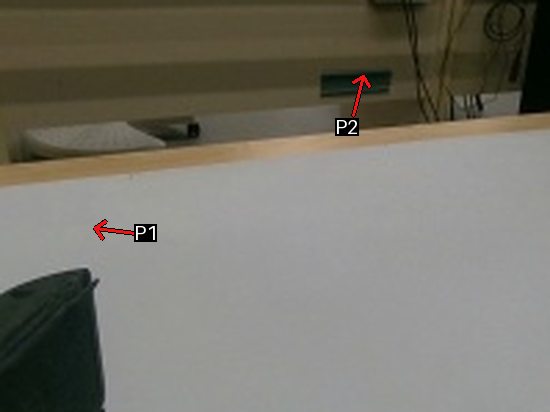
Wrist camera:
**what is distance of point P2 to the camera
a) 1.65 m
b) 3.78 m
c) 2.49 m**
a) 1.65 m

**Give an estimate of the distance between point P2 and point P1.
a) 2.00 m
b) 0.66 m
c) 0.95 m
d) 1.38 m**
d) 1.38 m

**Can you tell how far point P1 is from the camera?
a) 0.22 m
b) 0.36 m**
b) 0.36 m

